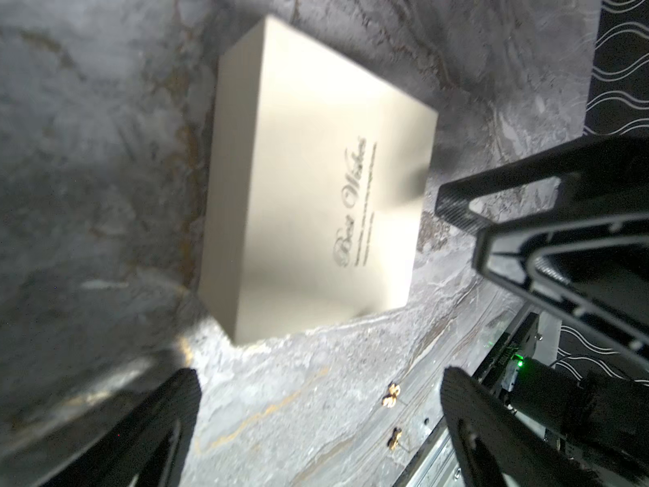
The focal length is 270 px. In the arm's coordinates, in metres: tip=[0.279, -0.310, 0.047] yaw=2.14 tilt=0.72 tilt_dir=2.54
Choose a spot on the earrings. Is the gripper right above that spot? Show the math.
Earrings: at (391, 390)
Where the gripper would land: (272, 335)
Offset right in the image: about 0.094 m
Offset up in the image: about -0.076 m
Image right, in the arm's axes = (cos(yaw), sin(yaw)) = (cos(2.14), sin(2.14)) = (-0.539, 0.842)
Image up, in the arm's axes = (-sin(yaw), cos(yaw)) = (-0.842, -0.539)
Move = offset right * image right + offset up * image up = 0.094 * (-0.539, 0.842) + (-0.076) * (-0.842, -0.539) = (0.013, 0.120) m
New position = tip + move = (0.279, -0.310) + (0.013, 0.120) = (0.292, -0.190) m
Distance to move = sqrt(0.013^2 + 0.120^2) = 0.121 m
Lined up (within 0.02 m)? 0.121 >= 0.02, so no
